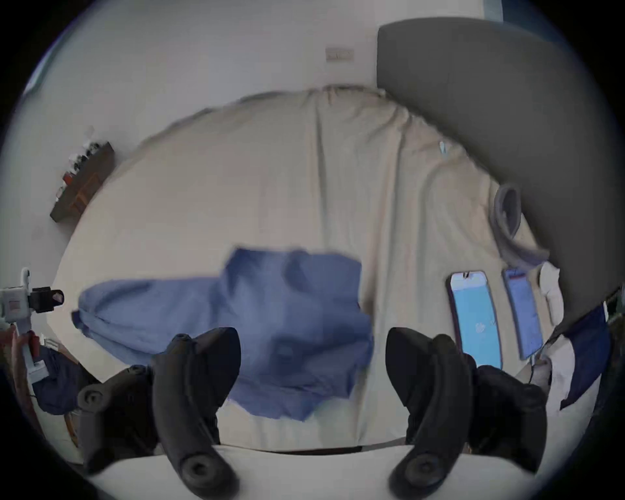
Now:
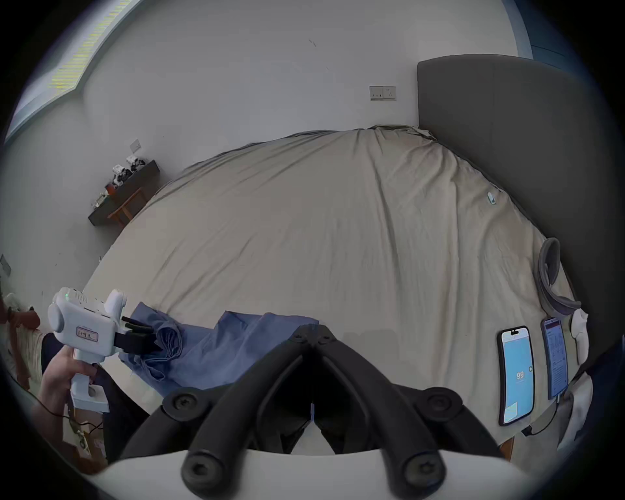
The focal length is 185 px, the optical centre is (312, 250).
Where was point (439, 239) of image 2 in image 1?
[376, 178]
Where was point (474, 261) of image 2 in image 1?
[415, 199]
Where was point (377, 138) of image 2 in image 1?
[329, 95]
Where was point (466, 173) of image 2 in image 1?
[418, 126]
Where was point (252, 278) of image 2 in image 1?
[184, 230]
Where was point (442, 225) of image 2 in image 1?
[380, 166]
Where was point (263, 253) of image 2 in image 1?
[195, 207]
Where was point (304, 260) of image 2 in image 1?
[232, 206]
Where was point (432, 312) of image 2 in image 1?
[362, 248]
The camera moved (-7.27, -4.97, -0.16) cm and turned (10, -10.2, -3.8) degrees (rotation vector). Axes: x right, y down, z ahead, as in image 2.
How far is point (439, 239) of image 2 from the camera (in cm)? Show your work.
Match in image 1: (376, 178)
Lens distortion: too large to triangulate
Depth by eye ≈ 32.8 cm
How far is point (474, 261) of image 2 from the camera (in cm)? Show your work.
Match in image 1: (415, 199)
Lens distortion: too large to triangulate
Depth by eye ≈ 26.9 cm
